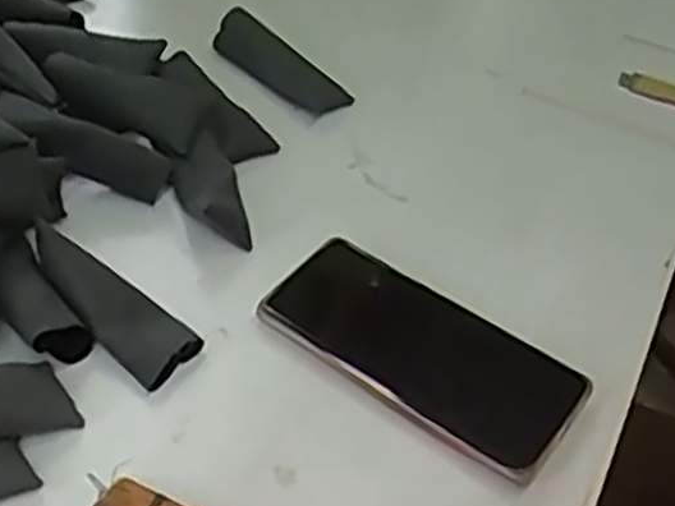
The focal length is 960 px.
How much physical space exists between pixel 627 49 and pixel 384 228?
29.5 centimetres

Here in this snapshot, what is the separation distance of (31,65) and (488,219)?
0.962ft

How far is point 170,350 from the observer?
477mm

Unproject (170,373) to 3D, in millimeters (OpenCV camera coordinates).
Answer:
(-83, 60, 472)

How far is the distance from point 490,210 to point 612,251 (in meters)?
0.077

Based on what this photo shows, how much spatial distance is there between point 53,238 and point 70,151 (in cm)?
7.6

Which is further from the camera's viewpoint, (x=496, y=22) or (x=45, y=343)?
(x=496, y=22)

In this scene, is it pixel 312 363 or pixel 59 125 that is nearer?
pixel 312 363

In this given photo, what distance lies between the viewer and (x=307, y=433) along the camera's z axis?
1.501ft

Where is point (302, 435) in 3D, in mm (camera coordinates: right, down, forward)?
(-17, 87, 457)

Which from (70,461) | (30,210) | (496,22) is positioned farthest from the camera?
(496,22)

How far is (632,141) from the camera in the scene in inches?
26.19

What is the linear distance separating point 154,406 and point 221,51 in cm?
30.3

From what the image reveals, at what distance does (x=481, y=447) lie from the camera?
452 millimetres

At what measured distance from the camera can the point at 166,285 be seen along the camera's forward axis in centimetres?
52.3

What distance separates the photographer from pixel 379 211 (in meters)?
0.576

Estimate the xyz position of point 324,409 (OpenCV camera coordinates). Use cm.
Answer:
(-0.7, 7.7, 47.2)

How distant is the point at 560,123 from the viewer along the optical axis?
2.216 ft

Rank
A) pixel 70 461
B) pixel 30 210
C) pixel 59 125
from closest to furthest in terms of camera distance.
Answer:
1. pixel 70 461
2. pixel 30 210
3. pixel 59 125

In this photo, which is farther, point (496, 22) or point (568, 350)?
point (496, 22)

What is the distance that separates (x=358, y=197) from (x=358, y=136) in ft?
0.200

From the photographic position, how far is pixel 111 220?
1.821 feet

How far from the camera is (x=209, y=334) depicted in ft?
1.634
